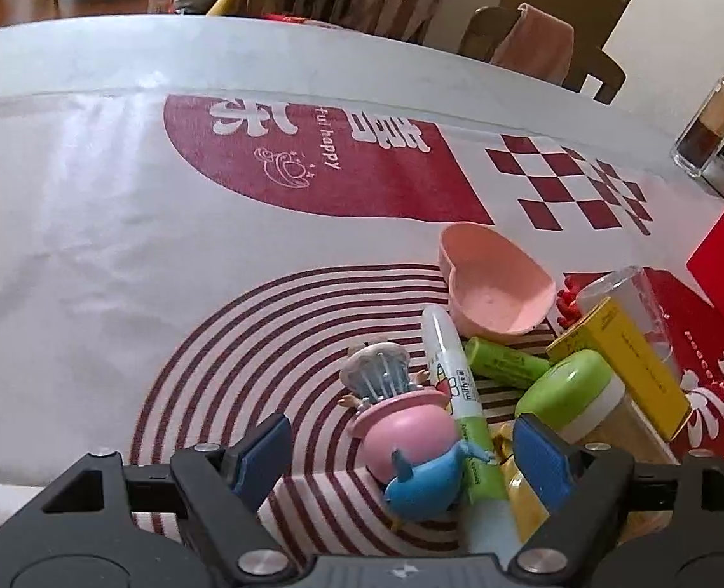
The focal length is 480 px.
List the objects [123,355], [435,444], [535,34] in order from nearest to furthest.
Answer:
[435,444] < [123,355] < [535,34]

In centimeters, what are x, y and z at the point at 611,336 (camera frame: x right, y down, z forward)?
(11.1, 1.8, 19.2)

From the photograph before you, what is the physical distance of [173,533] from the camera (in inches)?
5.08

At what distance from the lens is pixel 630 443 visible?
0.521ft

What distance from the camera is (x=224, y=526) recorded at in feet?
0.23

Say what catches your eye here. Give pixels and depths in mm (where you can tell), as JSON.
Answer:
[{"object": "pink heart bowl", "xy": [495, 289], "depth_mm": 255}, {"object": "yellow box", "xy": [632, 362], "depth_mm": 187}, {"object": "clear container", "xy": [711, 130]}, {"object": "green-white marker", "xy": [463, 400], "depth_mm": 180}, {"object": "green-lidded toothpick jar", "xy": [584, 403], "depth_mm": 161}]

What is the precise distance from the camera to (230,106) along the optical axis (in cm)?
31.8

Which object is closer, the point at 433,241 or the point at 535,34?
the point at 433,241

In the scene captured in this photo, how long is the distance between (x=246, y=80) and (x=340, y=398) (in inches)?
11.09

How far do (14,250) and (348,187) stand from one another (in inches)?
7.74

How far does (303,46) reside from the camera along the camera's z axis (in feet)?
1.40

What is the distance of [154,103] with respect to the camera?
0.30 meters

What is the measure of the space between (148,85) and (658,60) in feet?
3.83

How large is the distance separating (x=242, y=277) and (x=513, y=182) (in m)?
0.24

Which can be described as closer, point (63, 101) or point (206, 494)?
point (206, 494)

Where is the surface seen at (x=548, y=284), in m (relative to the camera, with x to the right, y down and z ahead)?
(0.100, -0.006, 0.244)

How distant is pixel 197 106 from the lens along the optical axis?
1.010 ft

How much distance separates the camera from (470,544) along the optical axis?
0.14 meters
